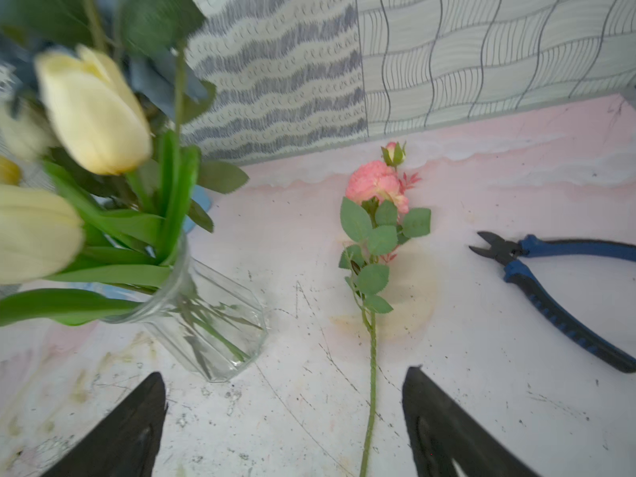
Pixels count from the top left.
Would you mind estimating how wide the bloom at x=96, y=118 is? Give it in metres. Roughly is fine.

0.03 m.

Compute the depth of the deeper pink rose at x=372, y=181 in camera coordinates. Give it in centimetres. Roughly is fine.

33 cm.

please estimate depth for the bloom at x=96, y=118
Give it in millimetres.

101 mm.

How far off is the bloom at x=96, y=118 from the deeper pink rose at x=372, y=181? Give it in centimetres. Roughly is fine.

29 cm.

